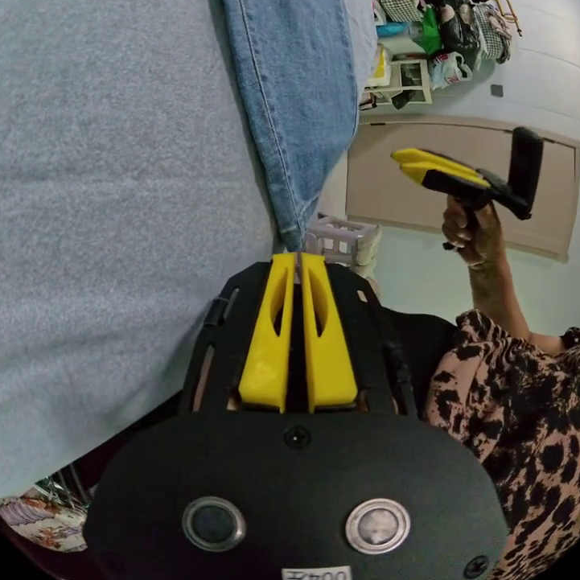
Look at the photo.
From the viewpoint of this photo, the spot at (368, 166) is 169.9 cm away.
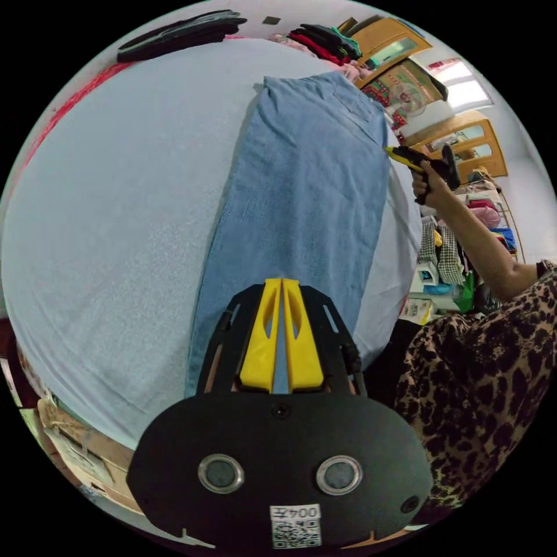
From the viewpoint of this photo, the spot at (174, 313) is 13.6 cm away.
